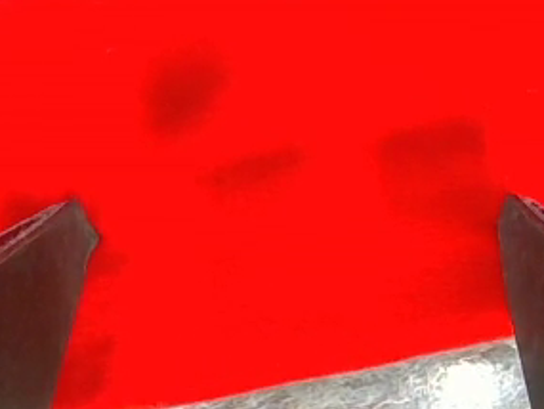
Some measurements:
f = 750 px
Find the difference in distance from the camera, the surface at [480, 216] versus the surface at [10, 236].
2.5 centimeters
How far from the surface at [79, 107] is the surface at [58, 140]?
0.8 centimeters
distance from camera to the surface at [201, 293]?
15.5 centimeters
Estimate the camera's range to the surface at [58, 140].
14.8 centimeters
